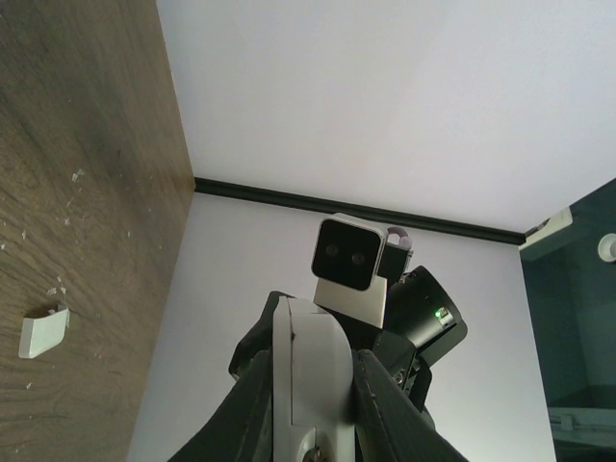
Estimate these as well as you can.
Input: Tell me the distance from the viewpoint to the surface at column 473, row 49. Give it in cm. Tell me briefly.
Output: Relative to the camera, the surface at column 473, row 49 sits at a depth of 56.8cm.
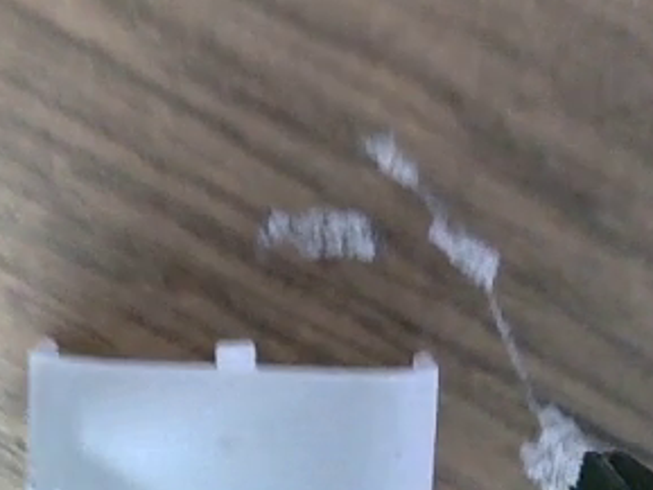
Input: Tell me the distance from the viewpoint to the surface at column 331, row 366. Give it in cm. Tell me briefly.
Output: Relative to the camera, the surface at column 331, row 366 sits at a depth of 12.5cm.
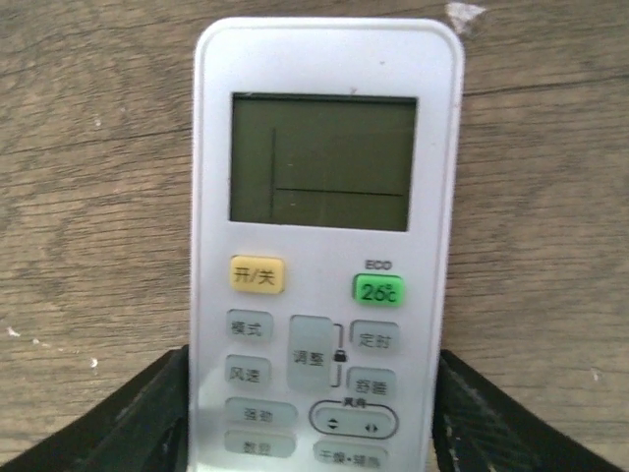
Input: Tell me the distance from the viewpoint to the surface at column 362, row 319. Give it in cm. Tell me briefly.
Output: Relative to the camera, the surface at column 362, row 319 sits at a depth of 8.0cm.
